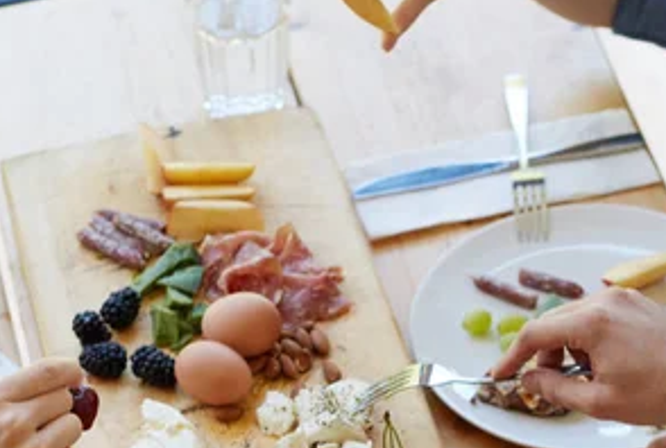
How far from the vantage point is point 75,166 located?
7.10 ft

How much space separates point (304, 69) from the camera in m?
2.40

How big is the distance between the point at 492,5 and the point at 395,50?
0.18m

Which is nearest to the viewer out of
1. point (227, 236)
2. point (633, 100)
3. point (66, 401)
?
point (66, 401)

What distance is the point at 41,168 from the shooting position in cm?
216

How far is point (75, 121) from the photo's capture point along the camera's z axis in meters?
2.32

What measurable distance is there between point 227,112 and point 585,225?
0.52 metres

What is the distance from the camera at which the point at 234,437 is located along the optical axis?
1817mm

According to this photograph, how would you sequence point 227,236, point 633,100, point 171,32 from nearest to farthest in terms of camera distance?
point 227,236
point 171,32
point 633,100

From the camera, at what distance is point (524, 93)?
2.31m

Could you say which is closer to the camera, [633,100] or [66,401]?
[66,401]

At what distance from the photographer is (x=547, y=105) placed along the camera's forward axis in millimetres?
2321

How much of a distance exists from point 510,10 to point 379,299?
2.22ft

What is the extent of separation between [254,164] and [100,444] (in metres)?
0.49

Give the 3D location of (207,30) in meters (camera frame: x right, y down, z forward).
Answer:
(-0.16, -0.25, 2.26)

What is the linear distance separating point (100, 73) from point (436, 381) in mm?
798

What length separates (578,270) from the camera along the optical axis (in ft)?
6.86

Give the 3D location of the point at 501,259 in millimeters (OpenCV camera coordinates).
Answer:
(206, 43, 2097)

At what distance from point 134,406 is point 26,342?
220mm

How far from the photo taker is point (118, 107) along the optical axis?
7.69ft

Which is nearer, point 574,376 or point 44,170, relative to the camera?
point 574,376

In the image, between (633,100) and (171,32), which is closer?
(171,32)

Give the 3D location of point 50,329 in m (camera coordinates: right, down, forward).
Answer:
(-0.32, 0.12, 1.96)
